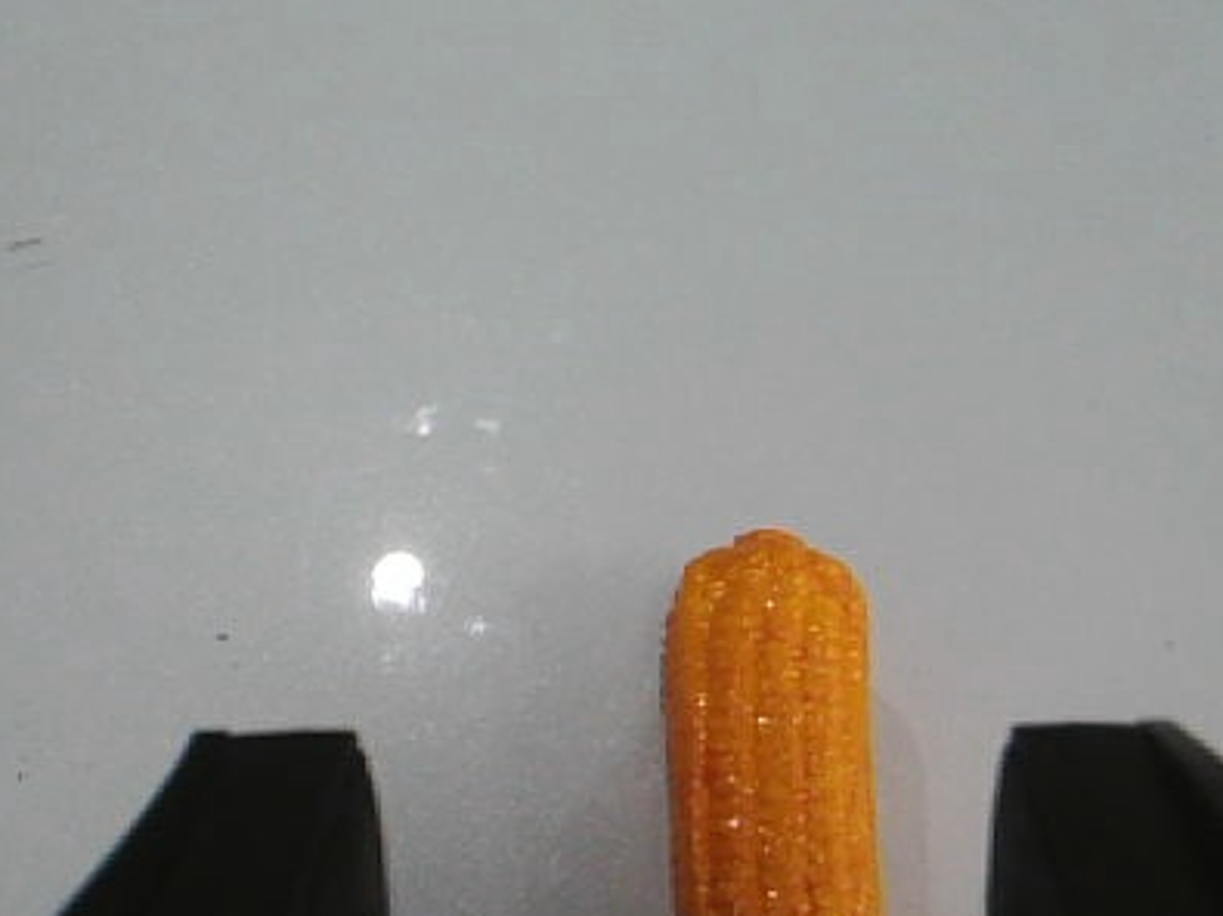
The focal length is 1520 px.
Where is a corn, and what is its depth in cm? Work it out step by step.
Location: (778, 914)
Edge pixels: (673, 876), (877, 864)
Size in pixels = sqrt((877 - 673)**2 + (876 - 864)**2) = 204 px
True size ~ 4.1 cm
Depth = focal length * true size / size in pixels = 1520 * 4.1 / 204 = 30.5 cm
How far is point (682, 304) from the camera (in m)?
0.44
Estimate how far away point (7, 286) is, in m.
0.46
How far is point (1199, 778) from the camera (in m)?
0.10
